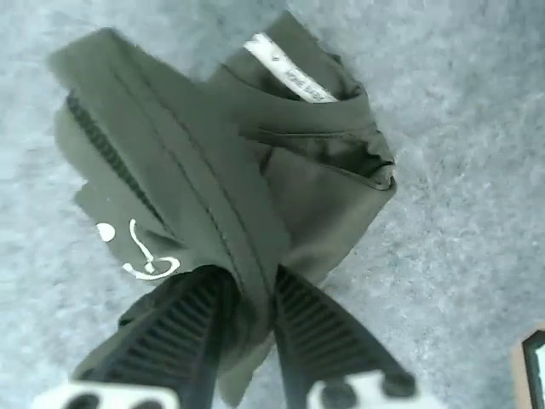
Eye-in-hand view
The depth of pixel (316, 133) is 8.1 inches.
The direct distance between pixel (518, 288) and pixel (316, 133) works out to 6.3 inches.
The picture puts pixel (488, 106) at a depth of 8.8 inches.
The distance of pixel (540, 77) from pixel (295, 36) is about 5.7 inches.
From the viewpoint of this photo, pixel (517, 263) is 9.3 inches away.
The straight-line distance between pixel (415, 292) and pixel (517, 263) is 2.5 inches.
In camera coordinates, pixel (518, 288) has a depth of 9.3 inches.
